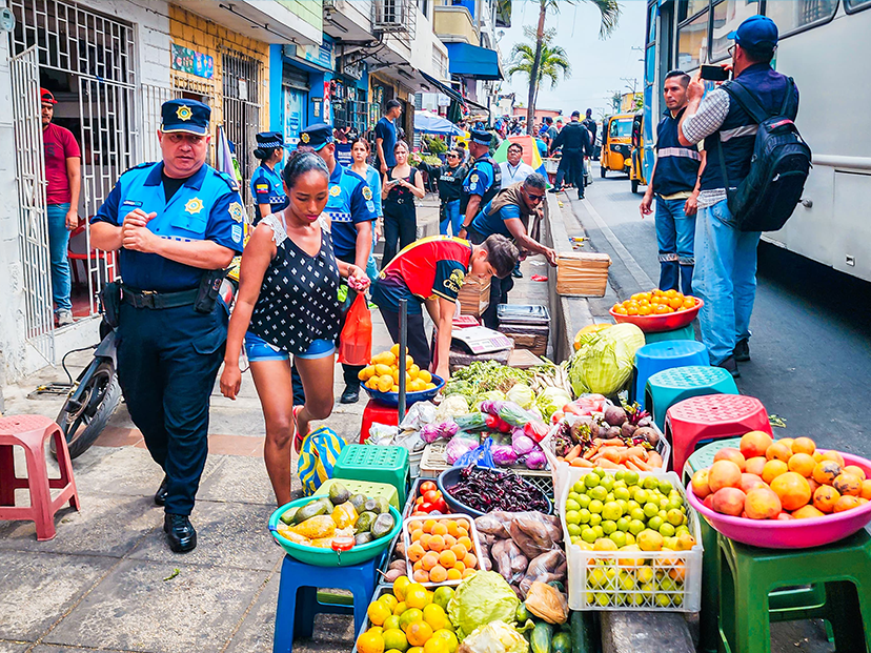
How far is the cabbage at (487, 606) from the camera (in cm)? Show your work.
Endpoints: (448, 615), (515, 594)
Actual size ≈ 26.8 cm
Apparent size = √((515 - 448)² + (615 - 594)²) = 70 px
Focal length ≈ 840 px
Depth = focal length × actual size / apparent size = 840 × 26.8 / 70 = 321.6 cm
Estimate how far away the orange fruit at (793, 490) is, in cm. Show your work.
Endpoints: (782, 473), (802, 506)
Actual size ≈ 12.7 cm
Apparent size = √((802 - 782)² + (506 - 473)²) = 39 px
Depth = focal length × actual size / apparent size = 840 × 12.7 / 39 = 273.5 cm
